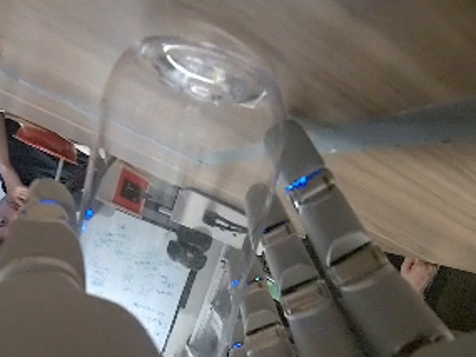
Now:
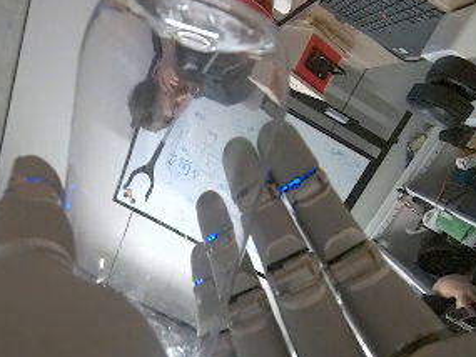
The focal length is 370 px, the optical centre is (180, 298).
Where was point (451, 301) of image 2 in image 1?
out of view
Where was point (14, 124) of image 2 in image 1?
out of view
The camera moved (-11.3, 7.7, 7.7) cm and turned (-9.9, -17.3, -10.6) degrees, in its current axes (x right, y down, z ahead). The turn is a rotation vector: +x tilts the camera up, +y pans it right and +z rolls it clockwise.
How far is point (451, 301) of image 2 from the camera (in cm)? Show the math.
Same point in image 1: out of view, so can't triangulate
Estimated depth ≈ 117.9 cm
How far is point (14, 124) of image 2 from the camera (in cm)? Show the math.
Same point in image 1: out of view, so can't triangulate
Estimated depth ≈ 221.2 cm
